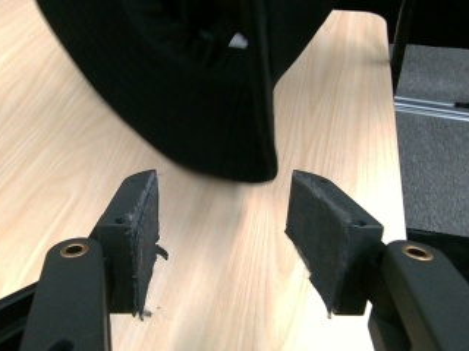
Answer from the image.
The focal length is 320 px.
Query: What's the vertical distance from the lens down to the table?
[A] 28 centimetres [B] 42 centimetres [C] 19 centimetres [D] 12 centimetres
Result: C
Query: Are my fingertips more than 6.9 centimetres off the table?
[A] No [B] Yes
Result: B
